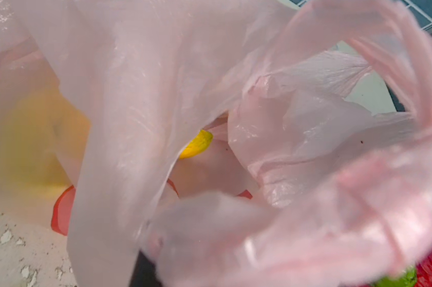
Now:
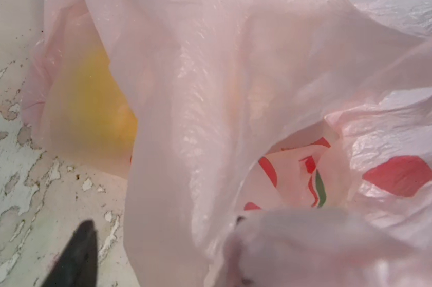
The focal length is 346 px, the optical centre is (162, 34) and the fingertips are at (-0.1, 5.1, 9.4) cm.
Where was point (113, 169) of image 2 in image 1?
[36, 218]
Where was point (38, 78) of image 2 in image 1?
out of view
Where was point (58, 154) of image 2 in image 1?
out of view
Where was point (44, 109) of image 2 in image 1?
out of view
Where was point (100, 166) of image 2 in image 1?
[23, 215]
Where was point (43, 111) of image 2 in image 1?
out of view
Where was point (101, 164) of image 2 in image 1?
[24, 213]
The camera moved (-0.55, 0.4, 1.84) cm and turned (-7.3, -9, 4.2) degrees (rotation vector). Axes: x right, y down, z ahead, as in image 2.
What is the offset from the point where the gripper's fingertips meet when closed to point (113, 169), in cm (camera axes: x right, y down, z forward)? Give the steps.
Same point in image 1: (36, 218)
Lens distortion: small
With the camera's turn undone = (36, 218) rotated by (7.3, 9, -4.2) degrees = (111, 165)
Shift in y = 165 - 169 = -4 px, too small to triangulate
Depth ~ 25.1 cm
Right of the camera ~ -3.5 cm
Down from the camera ~ 9.1 cm
Offset = (right, down, depth) - fingertips = (-3.5, 9.1, 25.1) - (-0.1, 5.1, 9.4) = (-3.4, 4.0, 15.7) cm
Would the fingertips close on that exact spot? no
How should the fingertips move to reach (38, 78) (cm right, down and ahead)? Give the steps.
Same point in image 1: out of view, so can't triangulate
Depth ~ 26.7 cm
Right of the camera ~ -9.6 cm
Down from the camera ~ 3.2 cm
Offset = (right, down, depth) - fingertips = (-9.6, 3.2, 26.7) - (-0.1, 5.1, 9.4) = (-9.5, -1.9, 17.3) cm
Would the fingertips close on that exact spot? no
